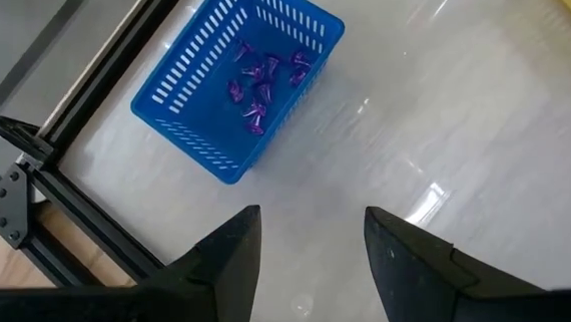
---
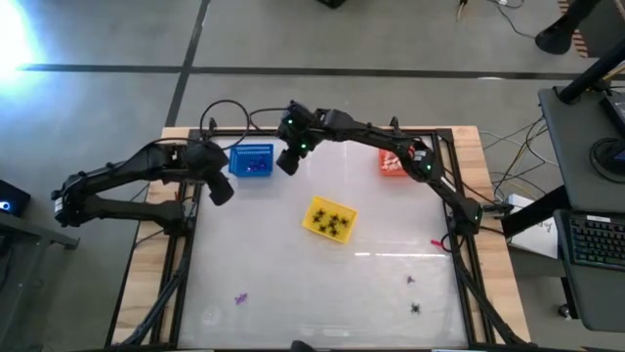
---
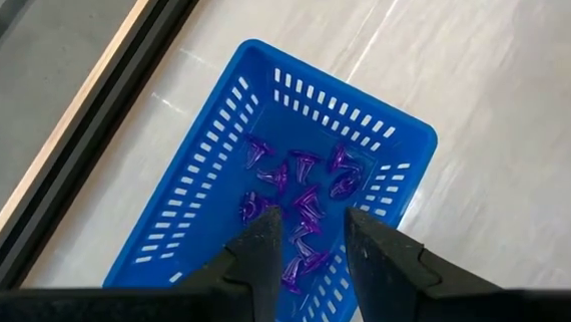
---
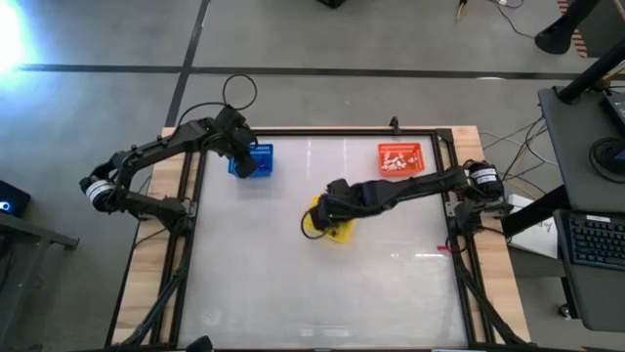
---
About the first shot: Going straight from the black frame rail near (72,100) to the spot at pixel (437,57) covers 35.4 centimeters.
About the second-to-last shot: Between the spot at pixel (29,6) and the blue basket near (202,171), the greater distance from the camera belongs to the spot at pixel (29,6).
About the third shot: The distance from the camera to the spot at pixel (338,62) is 22.7 centimeters.
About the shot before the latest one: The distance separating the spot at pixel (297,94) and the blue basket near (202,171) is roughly 7.1 centimeters.
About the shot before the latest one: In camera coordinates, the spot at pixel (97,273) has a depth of 21.7 centimeters.
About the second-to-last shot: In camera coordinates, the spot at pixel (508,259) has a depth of 20.6 centimeters.
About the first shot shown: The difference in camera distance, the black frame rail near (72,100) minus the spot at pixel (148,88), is 5.8 centimeters.
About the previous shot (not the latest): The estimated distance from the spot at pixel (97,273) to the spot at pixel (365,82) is 22.4 centimeters.
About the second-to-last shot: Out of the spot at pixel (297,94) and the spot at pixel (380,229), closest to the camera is the spot at pixel (380,229).
